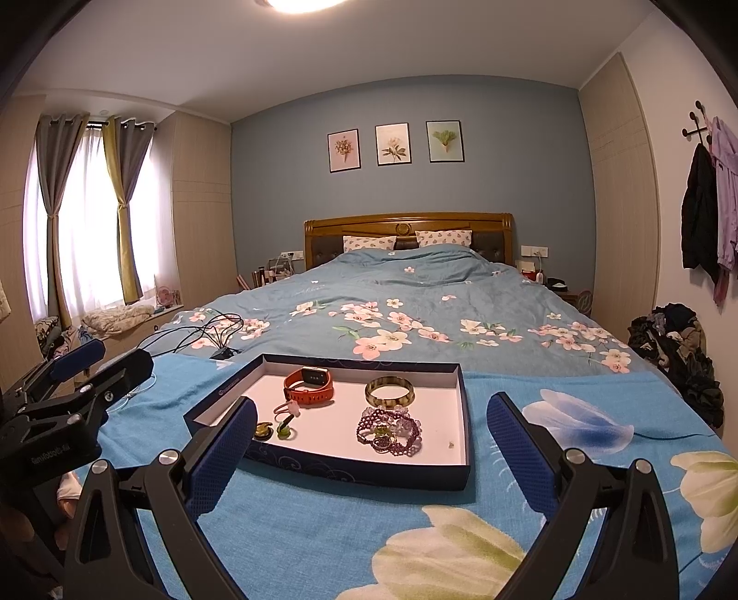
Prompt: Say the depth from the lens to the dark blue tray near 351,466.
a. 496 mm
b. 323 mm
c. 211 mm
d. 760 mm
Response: c

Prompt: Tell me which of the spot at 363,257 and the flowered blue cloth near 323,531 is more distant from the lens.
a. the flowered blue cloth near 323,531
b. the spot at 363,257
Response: b

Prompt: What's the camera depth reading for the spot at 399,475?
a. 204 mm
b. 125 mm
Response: a

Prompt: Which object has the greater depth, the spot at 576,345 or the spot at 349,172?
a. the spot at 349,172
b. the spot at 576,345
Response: a

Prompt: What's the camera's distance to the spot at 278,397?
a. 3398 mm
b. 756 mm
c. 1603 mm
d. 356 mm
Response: d

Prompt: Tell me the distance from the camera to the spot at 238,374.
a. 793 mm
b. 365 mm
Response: b

